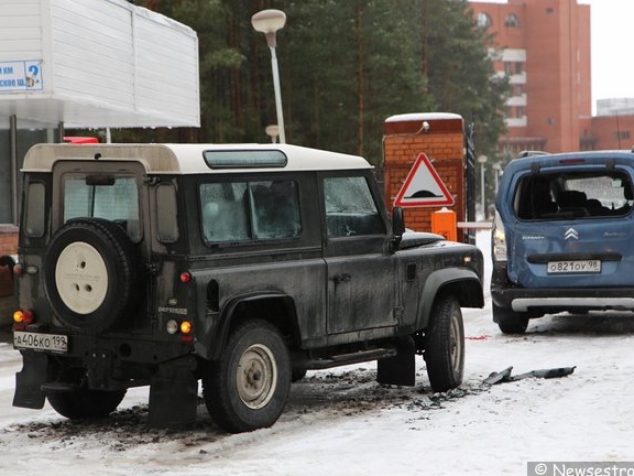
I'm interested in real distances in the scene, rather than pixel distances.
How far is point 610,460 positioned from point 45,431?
12.6 feet

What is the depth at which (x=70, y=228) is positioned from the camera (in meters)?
7.64

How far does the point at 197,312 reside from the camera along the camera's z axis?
24.4ft

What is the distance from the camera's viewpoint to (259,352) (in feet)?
26.1

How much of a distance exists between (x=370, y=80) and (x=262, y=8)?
5382mm

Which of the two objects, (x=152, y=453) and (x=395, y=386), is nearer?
(x=152, y=453)

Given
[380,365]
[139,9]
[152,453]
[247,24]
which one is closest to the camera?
[152,453]

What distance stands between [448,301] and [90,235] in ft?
10.9

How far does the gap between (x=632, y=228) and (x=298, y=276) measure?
5.46 m

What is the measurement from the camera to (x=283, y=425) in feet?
26.5

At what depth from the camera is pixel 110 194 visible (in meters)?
7.89

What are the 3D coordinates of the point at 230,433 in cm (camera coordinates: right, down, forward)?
(-57, 128, 782)

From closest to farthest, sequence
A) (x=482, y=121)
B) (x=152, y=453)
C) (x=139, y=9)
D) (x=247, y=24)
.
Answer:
(x=152, y=453), (x=139, y=9), (x=247, y=24), (x=482, y=121)

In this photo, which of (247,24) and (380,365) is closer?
(380,365)

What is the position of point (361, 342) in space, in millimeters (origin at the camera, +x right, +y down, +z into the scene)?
(333, 778, 8917)

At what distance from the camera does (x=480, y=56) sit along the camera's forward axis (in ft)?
243

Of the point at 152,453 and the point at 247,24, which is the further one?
the point at 247,24

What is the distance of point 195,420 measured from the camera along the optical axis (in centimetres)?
784

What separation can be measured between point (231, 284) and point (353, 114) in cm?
4155

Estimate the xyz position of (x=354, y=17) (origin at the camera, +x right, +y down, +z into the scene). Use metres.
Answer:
(1.53, -8.88, 47.91)

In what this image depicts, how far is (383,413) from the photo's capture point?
27.9 feet

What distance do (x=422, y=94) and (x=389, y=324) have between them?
44737 millimetres

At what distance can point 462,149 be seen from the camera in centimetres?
1993
